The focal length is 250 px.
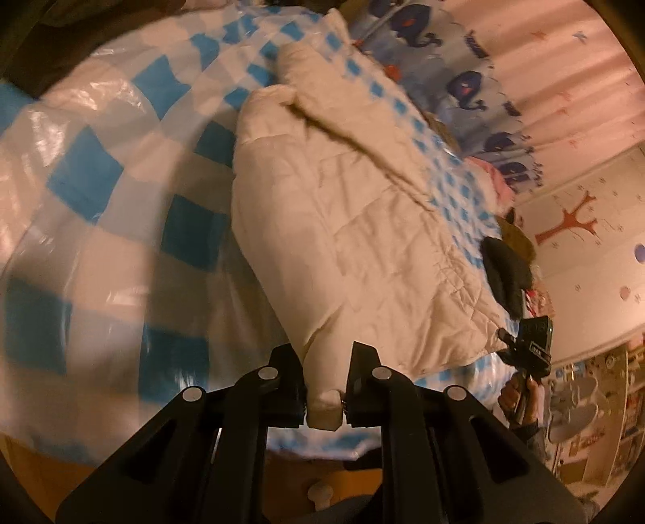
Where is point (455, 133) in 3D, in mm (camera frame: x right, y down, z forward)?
(740, -711, 1082)

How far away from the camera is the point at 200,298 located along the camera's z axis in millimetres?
179

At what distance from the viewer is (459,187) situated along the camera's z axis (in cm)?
89.0

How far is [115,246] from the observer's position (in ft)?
0.418

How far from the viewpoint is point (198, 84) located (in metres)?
0.198

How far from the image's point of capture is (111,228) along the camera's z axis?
127 mm

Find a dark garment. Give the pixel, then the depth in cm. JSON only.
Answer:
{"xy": [505, 274], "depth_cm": 79.7}

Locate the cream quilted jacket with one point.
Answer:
(355,225)

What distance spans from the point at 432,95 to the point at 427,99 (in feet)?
0.122

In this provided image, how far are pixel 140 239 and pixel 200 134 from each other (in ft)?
0.435

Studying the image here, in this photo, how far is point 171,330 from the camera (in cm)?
15.3

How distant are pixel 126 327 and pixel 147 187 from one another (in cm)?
10.8

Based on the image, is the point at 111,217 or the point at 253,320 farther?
the point at 253,320

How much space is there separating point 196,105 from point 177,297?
20.1cm

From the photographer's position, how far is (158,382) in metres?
0.133

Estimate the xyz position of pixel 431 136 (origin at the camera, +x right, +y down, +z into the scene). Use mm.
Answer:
(429, -490, 801)

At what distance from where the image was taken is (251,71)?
1.012ft

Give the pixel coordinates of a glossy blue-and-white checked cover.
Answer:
[100, 181]

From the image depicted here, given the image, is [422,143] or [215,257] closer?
[215,257]

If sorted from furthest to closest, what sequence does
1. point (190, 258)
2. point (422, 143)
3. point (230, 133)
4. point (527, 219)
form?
point (527, 219)
point (422, 143)
point (230, 133)
point (190, 258)
